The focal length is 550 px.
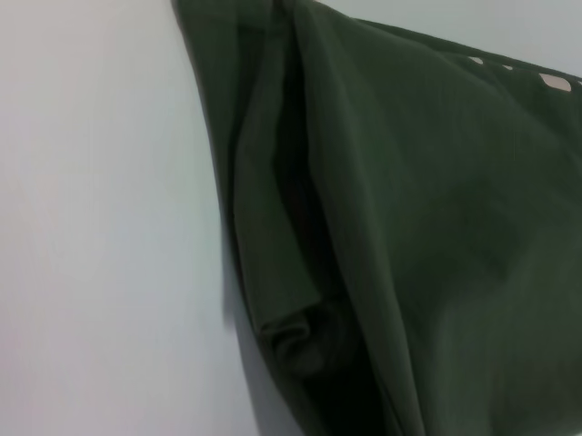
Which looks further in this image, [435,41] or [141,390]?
[435,41]

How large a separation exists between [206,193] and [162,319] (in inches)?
2.17

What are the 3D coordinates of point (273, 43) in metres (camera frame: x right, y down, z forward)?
(-0.006, -0.086, 0.267)

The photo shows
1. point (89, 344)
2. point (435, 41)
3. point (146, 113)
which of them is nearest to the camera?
point (89, 344)

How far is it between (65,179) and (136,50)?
0.220 ft

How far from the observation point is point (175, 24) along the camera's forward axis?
0.244 meters

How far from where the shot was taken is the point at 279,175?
0.803 feet

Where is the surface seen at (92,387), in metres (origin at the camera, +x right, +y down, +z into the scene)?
(-0.061, 0.052, 0.176)

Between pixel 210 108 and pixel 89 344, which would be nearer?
pixel 89 344

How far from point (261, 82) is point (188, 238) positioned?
0.088 meters

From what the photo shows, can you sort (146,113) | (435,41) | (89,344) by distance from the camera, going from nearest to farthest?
(89,344) → (146,113) → (435,41)

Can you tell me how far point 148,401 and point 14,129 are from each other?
10.3cm

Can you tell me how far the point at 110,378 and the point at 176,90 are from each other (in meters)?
0.119

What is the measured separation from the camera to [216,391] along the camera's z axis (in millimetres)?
198

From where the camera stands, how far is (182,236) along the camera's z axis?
211 mm

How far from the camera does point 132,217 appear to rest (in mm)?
202

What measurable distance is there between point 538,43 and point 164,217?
13.97 inches

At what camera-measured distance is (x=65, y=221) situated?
189mm

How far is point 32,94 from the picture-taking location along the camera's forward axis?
199 mm

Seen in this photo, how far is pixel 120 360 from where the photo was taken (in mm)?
184

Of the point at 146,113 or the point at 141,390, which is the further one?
the point at 146,113

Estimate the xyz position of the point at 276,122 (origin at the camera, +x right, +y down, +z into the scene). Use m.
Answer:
(-0.004, -0.045, 0.252)

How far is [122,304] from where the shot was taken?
0.190 metres
